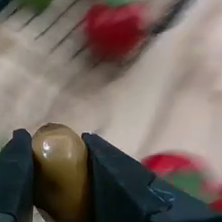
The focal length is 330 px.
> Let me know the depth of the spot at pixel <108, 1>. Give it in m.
0.355
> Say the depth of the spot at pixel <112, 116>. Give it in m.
0.364
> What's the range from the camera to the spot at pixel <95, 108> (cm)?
36.4
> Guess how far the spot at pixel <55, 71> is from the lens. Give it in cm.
37.6
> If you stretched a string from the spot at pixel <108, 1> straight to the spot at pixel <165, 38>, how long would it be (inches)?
4.1
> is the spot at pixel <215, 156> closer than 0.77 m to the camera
yes
